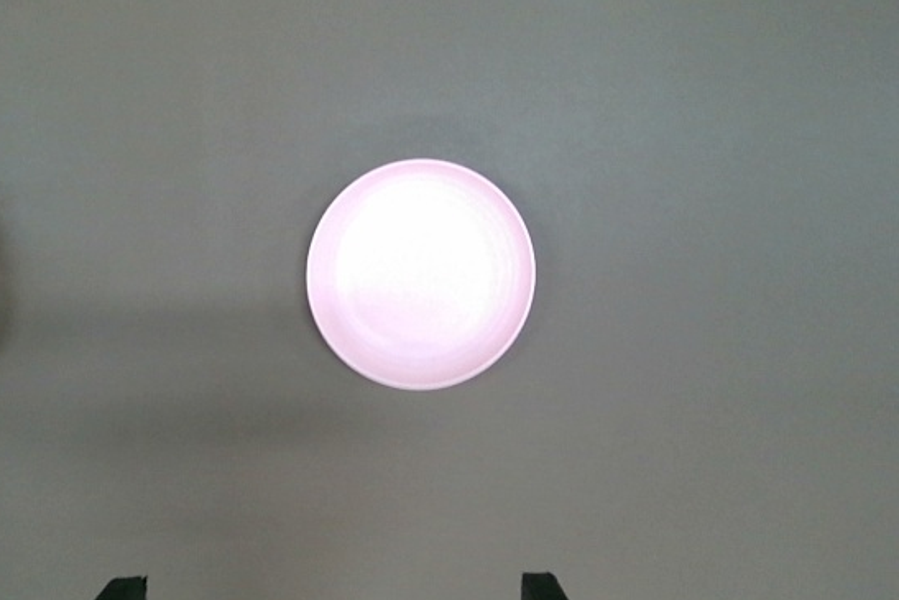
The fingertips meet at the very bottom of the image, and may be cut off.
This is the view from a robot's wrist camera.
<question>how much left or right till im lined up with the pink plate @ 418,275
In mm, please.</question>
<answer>right by 51 mm</answer>
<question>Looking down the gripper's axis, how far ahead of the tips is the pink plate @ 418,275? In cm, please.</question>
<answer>41.4 cm</answer>
